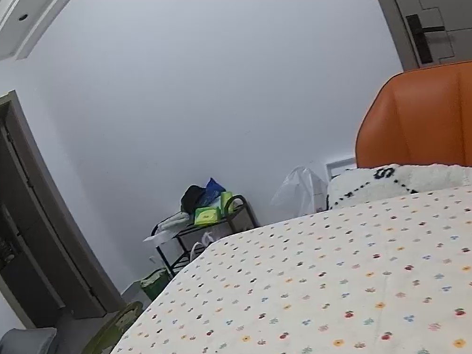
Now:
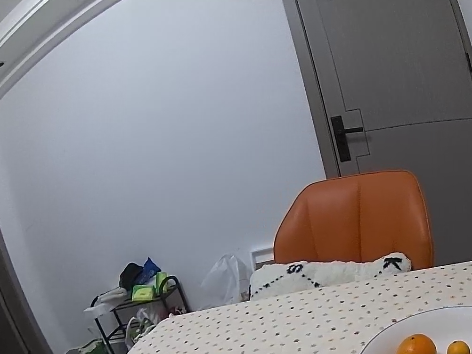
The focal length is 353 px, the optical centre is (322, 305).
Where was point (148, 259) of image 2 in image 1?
[211, 180]
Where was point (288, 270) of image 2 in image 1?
[376, 175]
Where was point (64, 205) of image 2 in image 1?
[115, 136]
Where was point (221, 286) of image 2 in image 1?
[293, 202]
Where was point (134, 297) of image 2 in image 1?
[197, 221]
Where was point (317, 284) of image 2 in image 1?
[415, 191]
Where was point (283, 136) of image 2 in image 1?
[353, 37]
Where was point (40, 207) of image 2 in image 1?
[89, 142]
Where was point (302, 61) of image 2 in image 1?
out of view
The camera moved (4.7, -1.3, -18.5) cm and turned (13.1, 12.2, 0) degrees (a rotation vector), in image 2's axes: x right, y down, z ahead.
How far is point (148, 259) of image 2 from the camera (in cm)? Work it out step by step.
In image 1: (211, 180)
Lens distortion: too large to triangulate
Depth by eye ≈ 191.3 cm
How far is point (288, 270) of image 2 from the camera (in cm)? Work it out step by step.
In image 1: (376, 175)
Lens distortion: too large to triangulate
Depth by eye ≈ 93.8 cm
